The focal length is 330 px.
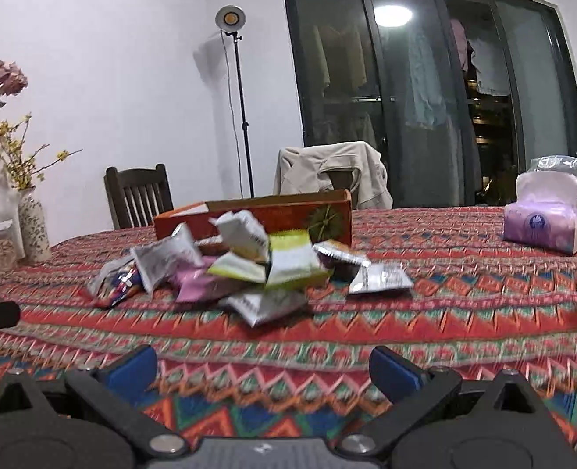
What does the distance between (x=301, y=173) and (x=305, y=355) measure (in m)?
1.344

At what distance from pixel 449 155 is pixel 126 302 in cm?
279.9

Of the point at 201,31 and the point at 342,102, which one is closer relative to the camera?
the point at 201,31

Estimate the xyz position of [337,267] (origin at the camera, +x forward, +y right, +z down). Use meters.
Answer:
(0.358, 0.055, 0.036)

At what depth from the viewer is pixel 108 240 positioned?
810 millimetres

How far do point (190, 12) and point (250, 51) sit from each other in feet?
1.656

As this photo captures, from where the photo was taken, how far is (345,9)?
2.021 metres

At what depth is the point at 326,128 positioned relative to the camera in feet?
8.391

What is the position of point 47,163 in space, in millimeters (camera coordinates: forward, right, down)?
(790, -734, -244)

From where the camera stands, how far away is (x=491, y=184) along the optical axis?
335.8 centimetres

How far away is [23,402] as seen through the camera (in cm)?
5.6

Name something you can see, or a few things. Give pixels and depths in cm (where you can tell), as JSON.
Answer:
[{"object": "orange box", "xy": [264, 217]}, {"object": "bench", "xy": [140, 194], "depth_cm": 124.0}]

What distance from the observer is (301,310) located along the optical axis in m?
0.279

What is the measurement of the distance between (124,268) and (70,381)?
32.7 centimetres

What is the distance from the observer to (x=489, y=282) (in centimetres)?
29.2

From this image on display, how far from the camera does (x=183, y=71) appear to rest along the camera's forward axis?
1706 millimetres

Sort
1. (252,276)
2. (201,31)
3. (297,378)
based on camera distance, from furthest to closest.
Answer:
(201,31)
(252,276)
(297,378)

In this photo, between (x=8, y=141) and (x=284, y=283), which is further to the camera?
(x=8, y=141)
